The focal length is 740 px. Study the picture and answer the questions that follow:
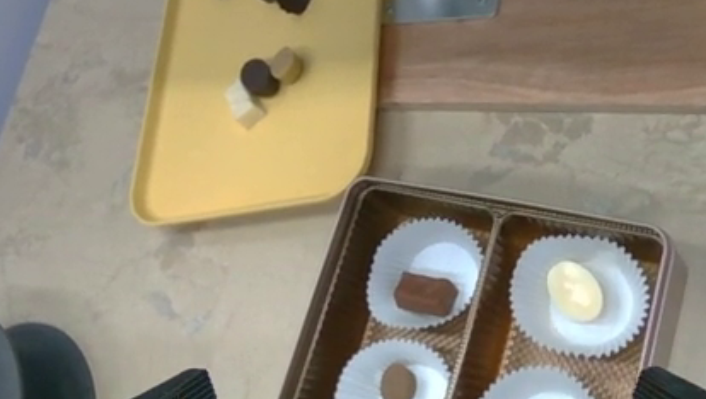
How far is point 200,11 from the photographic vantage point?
0.662 m

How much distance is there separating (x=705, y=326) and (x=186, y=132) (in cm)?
42.3

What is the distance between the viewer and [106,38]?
0.750 meters

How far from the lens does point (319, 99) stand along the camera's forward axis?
55.7 cm

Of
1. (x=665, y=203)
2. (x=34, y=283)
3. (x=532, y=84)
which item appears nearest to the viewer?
(x=665, y=203)

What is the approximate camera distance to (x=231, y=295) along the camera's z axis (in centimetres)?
56.3

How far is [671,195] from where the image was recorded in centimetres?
41.5

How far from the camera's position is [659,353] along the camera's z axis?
14.23 inches

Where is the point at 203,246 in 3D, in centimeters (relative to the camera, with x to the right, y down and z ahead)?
(-11.4, 3.7, 59.3)

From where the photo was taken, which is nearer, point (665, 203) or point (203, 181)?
point (665, 203)

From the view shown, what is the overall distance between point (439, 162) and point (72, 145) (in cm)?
38.7

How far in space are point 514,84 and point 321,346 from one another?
0.209 metres

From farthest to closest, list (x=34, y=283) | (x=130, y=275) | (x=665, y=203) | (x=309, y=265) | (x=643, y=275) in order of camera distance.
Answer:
(x=34, y=283), (x=130, y=275), (x=309, y=265), (x=665, y=203), (x=643, y=275)

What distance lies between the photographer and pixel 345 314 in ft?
1.522

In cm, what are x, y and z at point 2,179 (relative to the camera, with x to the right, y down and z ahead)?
(-34.0, -1.9, 76.4)

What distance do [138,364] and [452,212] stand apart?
291 mm

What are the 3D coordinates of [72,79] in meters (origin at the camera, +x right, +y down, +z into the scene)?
(-0.273, -0.118, 0.758)

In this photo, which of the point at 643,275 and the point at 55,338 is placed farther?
the point at 55,338

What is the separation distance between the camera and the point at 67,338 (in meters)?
0.635

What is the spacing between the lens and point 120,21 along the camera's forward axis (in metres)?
0.749

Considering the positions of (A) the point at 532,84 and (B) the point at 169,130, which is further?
(B) the point at 169,130

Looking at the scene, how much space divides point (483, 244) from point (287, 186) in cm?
16.6

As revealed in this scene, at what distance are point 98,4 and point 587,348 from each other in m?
0.613
